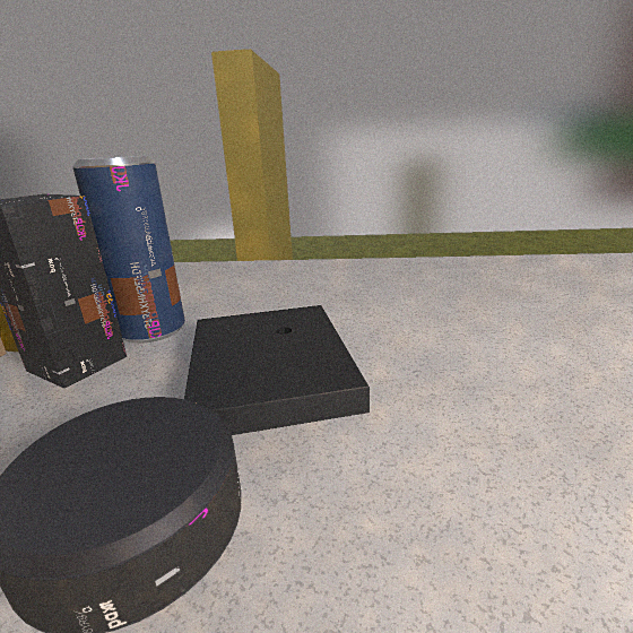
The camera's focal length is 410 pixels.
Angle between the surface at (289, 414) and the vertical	0°
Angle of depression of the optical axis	23°
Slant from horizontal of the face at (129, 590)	90°
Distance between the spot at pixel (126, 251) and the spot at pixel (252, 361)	4.9 inches
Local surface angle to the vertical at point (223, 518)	0°
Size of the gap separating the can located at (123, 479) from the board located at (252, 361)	0.2 inches
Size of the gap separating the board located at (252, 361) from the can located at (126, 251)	0.9 inches
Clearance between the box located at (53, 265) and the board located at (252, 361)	2.0 inches
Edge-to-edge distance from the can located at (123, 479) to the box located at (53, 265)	3.7 inches
